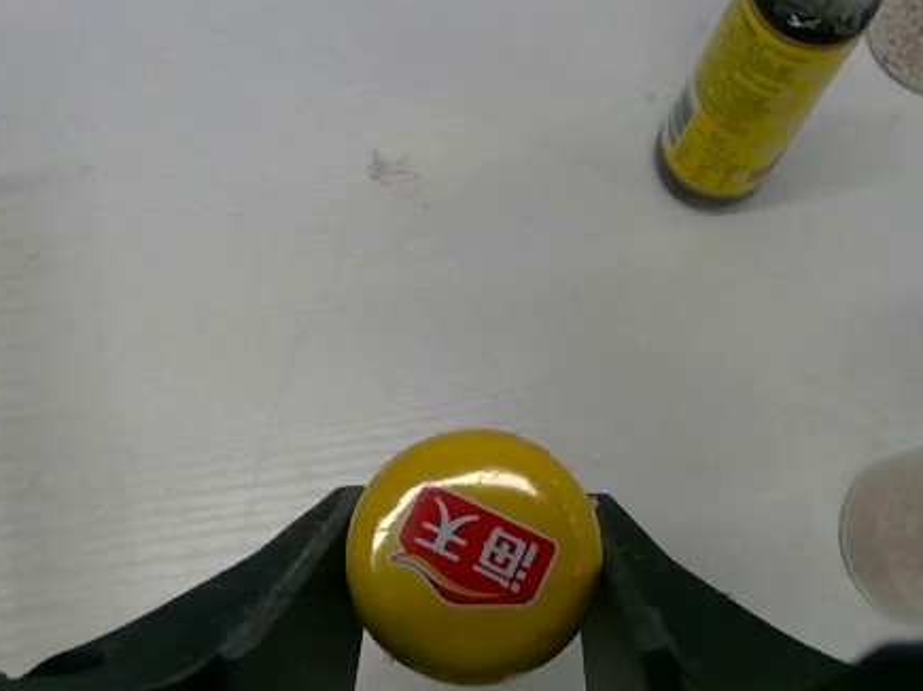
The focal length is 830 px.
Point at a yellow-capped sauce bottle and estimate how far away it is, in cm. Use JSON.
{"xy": [805, 1], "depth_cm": 21.0}
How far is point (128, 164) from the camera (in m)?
0.307
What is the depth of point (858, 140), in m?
0.326
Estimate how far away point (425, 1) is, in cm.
32.7
